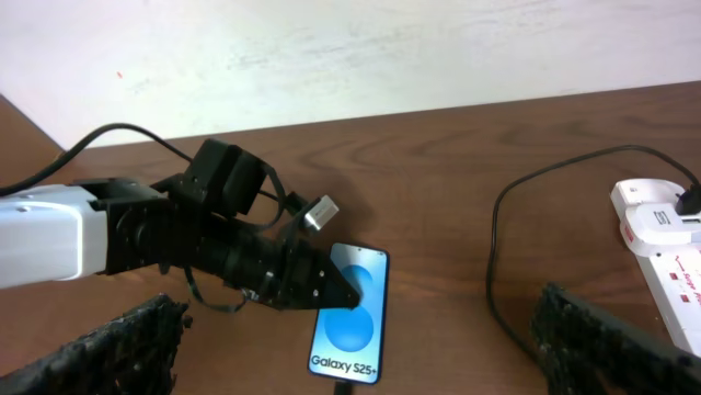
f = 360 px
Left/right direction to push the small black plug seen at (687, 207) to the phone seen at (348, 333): left.
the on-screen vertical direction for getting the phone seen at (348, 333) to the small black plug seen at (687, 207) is up
